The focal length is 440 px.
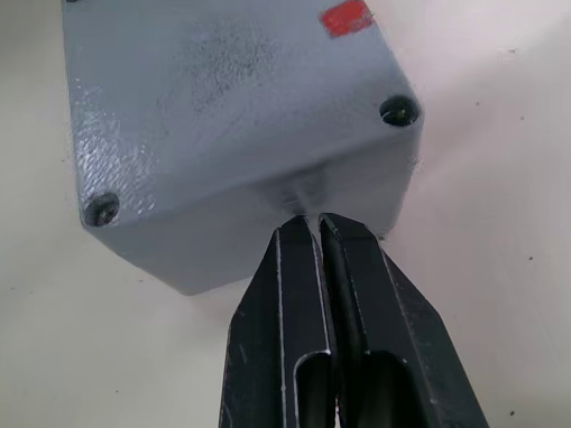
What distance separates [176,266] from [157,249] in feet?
0.04

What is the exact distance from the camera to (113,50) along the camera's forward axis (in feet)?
0.35

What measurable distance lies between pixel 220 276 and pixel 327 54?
0.220ft

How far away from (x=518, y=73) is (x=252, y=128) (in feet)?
0.39

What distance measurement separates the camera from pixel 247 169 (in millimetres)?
87

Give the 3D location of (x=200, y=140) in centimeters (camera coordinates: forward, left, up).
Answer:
(9.1, 1.8, 1.5)

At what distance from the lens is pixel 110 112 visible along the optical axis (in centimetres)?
9.8

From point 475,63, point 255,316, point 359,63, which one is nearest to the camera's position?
point 255,316

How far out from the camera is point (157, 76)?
10.0 centimetres

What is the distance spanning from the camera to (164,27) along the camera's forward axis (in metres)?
0.11

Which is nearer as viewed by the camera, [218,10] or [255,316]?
[255,316]

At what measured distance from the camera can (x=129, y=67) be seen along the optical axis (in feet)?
0.34

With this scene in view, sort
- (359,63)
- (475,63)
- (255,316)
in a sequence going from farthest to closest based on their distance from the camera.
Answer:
(475,63), (359,63), (255,316)

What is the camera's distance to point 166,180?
0.09 metres

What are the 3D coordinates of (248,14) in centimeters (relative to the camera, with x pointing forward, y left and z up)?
(10.4, 0.9, 4.8)

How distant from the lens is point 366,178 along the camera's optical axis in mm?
99

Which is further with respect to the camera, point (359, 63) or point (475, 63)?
point (475, 63)

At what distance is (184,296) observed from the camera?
0.452 ft

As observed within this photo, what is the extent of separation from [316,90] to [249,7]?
31 millimetres

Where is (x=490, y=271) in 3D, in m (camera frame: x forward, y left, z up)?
(0.132, -0.061, -0.017)

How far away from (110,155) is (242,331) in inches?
2.04

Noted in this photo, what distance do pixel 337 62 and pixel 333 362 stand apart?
63 mm
